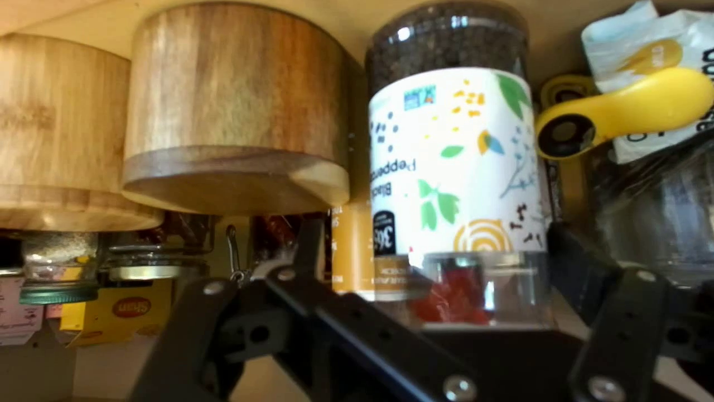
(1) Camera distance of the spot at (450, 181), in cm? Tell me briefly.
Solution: In this image, the depth of the spot at (450, 181) is roughly 14.0 centimeters.
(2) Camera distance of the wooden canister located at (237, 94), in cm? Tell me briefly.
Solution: In this image, the depth of the wooden canister located at (237, 94) is roughly 14.1 centimeters.
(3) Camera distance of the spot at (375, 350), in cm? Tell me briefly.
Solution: In this image, the depth of the spot at (375, 350) is roughly 8.0 centimeters.
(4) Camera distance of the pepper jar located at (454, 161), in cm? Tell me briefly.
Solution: In this image, the depth of the pepper jar located at (454, 161) is roughly 14.0 centimeters.
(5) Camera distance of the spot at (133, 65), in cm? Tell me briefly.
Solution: In this image, the depth of the spot at (133, 65) is roughly 15.9 centimeters.
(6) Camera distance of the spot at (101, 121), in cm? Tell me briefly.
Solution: In this image, the depth of the spot at (101, 121) is roughly 17.2 centimeters.
